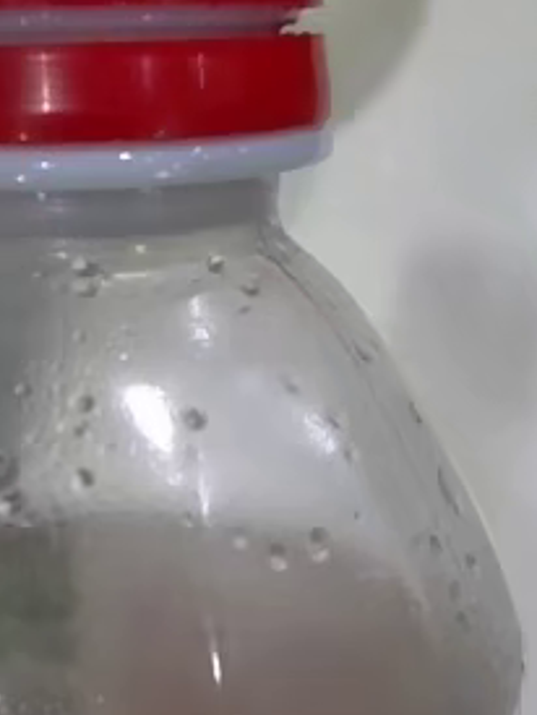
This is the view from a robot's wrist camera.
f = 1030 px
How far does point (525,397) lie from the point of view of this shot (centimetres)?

45 cm

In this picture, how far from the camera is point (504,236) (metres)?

0.48 m

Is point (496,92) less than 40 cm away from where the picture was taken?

no

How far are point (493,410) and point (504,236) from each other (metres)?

0.08 m

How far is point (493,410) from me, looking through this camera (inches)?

18 in

